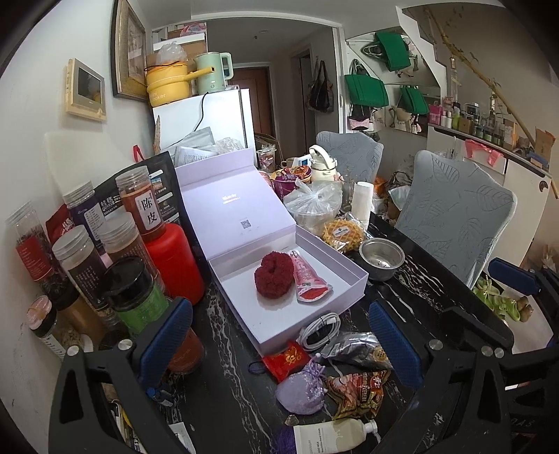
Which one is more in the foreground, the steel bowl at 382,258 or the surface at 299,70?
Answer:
The nearer one is the steel bowl at 382,258.
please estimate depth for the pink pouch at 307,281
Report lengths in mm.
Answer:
I'd say 411 millimetres.
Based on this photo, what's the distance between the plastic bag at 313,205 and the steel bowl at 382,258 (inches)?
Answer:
It comes to 8.0 inches.
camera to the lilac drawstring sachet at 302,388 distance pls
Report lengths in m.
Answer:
I'd say 0.223 metres.
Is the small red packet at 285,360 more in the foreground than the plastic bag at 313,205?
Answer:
Yes
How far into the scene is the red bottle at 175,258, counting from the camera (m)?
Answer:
Looks like 0.331 metres.
